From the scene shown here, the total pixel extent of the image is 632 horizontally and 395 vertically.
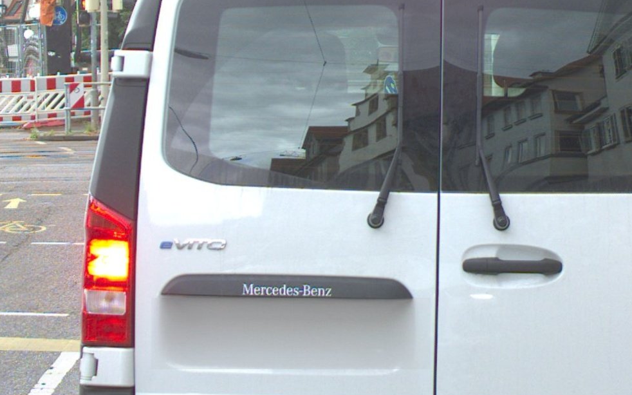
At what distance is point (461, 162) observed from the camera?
5.43 meters

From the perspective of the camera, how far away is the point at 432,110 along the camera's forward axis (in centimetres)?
540

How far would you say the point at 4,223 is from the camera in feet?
65.6

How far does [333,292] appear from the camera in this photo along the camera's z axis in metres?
5.45

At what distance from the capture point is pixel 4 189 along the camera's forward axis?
25045 mm

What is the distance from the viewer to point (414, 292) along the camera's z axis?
17.9 ft

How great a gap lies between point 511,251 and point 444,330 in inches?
10.1

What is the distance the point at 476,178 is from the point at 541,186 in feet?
0.53

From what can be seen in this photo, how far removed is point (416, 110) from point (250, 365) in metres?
0.75

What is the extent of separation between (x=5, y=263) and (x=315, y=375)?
11293mm

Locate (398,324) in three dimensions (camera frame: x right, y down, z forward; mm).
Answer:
(203, 312, 5481)

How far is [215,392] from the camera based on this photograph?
17.6 feet

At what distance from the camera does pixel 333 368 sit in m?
5.42

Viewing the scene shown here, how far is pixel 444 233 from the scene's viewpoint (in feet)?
17.8

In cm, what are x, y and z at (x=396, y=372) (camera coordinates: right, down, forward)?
(20, 43, 544)

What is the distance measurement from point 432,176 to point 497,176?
0.53 ft

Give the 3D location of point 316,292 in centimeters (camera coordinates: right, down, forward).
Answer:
(0, 23, 546)
